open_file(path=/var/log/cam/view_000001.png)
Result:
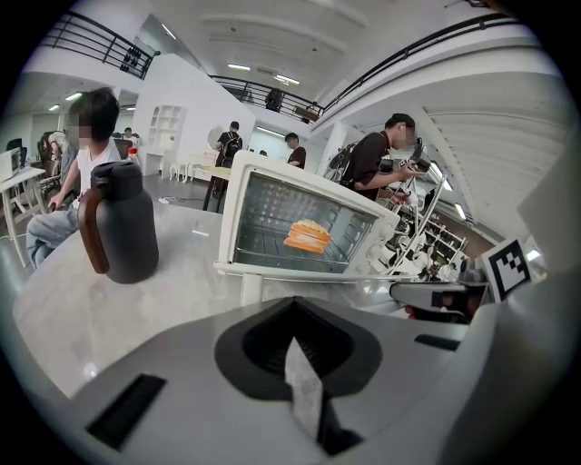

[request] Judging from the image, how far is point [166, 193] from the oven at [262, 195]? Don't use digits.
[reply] Nine feet
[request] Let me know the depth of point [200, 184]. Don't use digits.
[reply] Ten feet
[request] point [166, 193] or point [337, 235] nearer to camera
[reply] Point [337, 235]
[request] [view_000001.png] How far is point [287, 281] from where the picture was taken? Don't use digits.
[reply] One foot
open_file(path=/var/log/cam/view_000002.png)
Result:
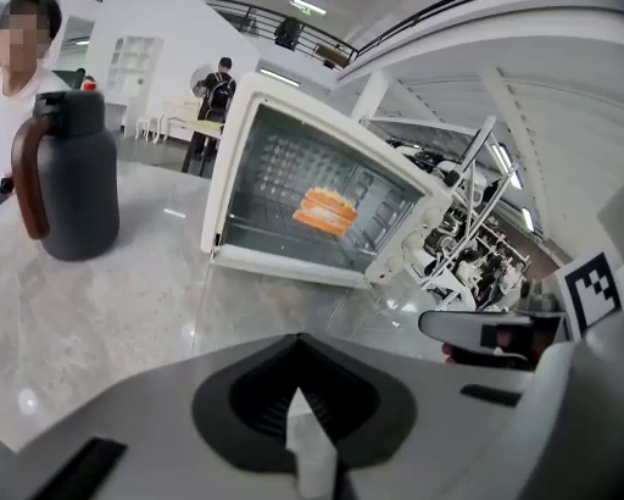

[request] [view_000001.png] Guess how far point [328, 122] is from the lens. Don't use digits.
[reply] Nine feet
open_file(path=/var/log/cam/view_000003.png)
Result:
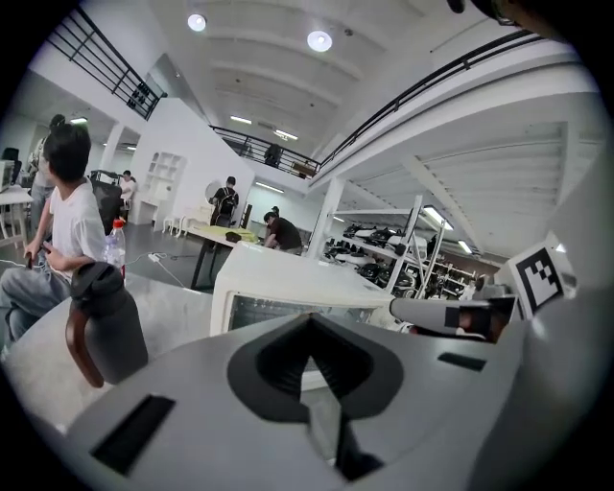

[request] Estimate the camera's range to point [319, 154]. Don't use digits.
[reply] Seventeen feet
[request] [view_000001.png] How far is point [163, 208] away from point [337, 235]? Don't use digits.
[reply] Two feet
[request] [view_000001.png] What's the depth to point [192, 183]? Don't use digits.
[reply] Ten feet
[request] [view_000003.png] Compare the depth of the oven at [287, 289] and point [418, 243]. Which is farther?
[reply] Point [418, 243]
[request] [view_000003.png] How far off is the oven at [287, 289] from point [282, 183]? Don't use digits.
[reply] Seventeen feet
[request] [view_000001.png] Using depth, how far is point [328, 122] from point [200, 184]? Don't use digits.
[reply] Twelve feet
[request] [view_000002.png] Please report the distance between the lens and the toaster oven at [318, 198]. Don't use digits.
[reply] One foot
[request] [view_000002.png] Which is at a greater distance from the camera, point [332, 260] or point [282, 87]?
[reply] Point [332, 260]
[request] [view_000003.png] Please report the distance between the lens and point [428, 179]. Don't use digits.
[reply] Six feet
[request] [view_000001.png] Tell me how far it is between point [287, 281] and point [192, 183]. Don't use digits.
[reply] Thirteen feet
